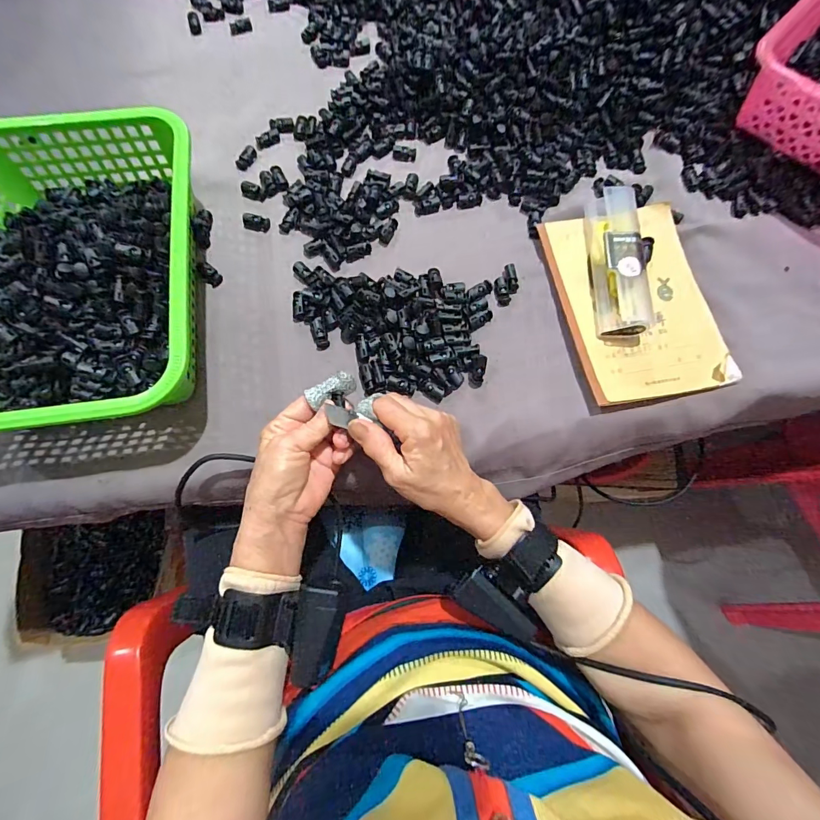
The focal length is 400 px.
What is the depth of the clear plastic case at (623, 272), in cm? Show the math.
Endpoints: (612, 186), (628, 337)
Real size ≈ 15.3 cm
Size in the image = √((628 − 612)² + (337 − 186)²) = 152 px
Depth = focal length × real size ÷ size in the image = 400 × 15.3 ÷ 152 = 40.3 cm
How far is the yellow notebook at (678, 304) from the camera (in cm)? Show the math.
Endpoints: (582, 219), (647, 404)
Real size ≈ 20.0 cm
Size in the image = √((647 − 582)² + (404 − 219)²) = 196 px
Depth = focal length × real size ÷ size in the image = 400 × 20.0 ÷ 196 = 40.8 cm
